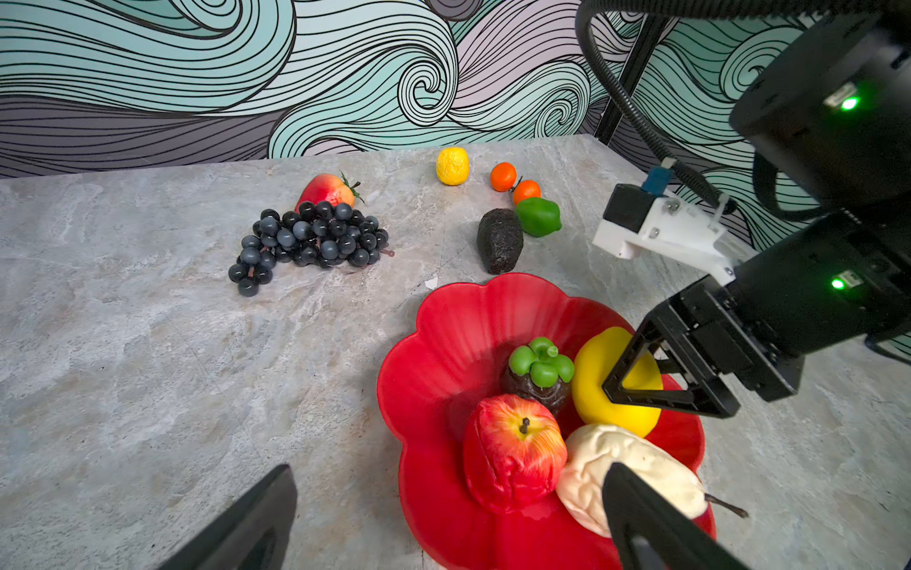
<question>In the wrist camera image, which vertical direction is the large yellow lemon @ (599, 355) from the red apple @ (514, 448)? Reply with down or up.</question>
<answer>up</answer>
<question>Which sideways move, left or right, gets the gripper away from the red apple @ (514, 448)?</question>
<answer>left</answer>
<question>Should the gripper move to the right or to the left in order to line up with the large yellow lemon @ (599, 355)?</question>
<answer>right</answer>
